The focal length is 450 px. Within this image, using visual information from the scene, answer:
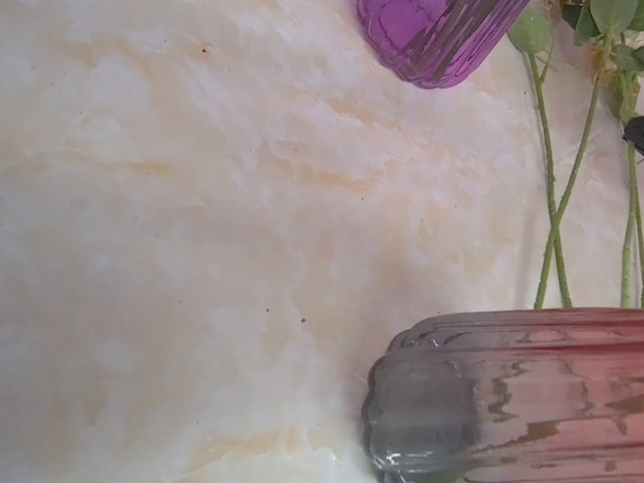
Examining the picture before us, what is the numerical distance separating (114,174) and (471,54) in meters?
0.23

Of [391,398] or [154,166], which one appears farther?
[154,166]

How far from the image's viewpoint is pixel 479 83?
37.5 cm

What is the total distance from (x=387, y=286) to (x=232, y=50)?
15.6cm

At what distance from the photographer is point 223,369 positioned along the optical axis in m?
0.22

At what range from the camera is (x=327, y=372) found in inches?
9.51

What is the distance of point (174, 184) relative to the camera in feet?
0.80

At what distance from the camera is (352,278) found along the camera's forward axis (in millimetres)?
266

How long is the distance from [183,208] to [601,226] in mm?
371

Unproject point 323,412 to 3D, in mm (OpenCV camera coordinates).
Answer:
(2, 84, 233)

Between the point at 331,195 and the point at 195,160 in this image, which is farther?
the point at 331,195

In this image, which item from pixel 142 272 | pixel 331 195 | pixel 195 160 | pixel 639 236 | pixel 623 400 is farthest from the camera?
pixel 639 236

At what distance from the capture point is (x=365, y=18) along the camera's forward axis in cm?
32.4

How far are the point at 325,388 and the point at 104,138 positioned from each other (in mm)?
154

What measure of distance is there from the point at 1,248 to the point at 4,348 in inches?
1.49

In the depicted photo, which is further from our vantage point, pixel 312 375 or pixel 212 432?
pixel 312 375

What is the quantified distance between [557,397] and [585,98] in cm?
42.0

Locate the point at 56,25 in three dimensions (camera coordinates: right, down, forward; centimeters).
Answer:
(-11.9, -9.3, 24.6)

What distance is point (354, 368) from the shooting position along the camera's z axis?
0.25 meters

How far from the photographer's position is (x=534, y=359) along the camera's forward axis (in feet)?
0.51

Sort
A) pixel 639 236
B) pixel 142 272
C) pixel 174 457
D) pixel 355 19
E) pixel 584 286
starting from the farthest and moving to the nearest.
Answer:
pixel 639 236 > pixel 584 286 > pixel 355 19 > pixel 142 272 > pixel 174 457

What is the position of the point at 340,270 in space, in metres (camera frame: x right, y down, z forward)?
(0.012, 0.016, 0.264)

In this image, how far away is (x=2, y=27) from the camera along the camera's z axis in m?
0.24
